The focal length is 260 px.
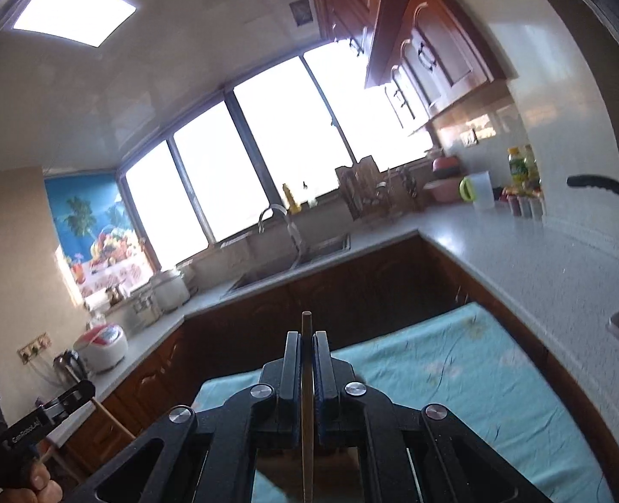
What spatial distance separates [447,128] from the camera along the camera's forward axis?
4.726ft

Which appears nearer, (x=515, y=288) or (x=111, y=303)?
(x=515, y=288)

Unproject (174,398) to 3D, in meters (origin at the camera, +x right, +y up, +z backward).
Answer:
(-0.714, -0.766, -1.104)

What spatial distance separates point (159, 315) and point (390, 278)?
157.8cm

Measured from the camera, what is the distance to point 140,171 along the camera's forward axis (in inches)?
81.00

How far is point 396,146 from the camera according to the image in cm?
173.5

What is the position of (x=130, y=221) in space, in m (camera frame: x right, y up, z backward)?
(-1.690, 0.320, -2.081)

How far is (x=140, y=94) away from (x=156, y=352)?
1.673 m

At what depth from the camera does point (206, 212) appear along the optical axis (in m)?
2.080

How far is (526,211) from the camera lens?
2.234ft

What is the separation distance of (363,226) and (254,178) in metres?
0.916

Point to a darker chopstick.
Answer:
(308, 427)

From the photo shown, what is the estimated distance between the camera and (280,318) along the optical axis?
1.370 m

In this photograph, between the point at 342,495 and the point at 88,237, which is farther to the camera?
the point at 88,237

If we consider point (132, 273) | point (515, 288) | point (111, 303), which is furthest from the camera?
point (132, 273)

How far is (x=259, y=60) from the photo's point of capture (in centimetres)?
162.4

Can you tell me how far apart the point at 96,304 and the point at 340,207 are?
1.808 metres

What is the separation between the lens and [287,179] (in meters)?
1.913
